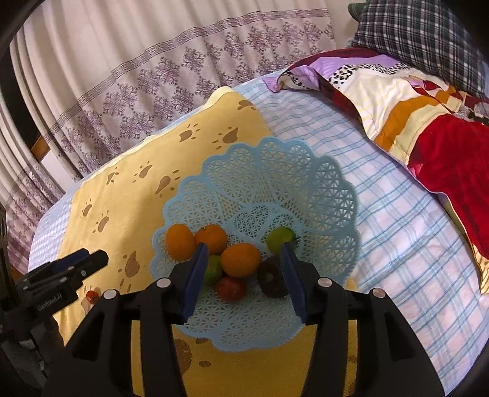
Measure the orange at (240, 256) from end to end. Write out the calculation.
Physical size ≈ 3.3 cm
Edge pixels: (240, 242), (240, 277)
Apparent size = 277 − 242 = 35 px
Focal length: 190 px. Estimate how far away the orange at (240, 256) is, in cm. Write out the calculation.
Depth = focal length × physical size / apparent size = 190 × 3.3 / 35 = 17.9 cm
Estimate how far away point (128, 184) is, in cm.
40.2
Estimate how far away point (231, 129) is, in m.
0.368
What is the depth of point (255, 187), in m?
0.235
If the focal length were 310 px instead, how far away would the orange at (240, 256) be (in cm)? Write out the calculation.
Depth = focal length × physical size / apparent size = 310 × 3.3 / 35 = 29.2 cm
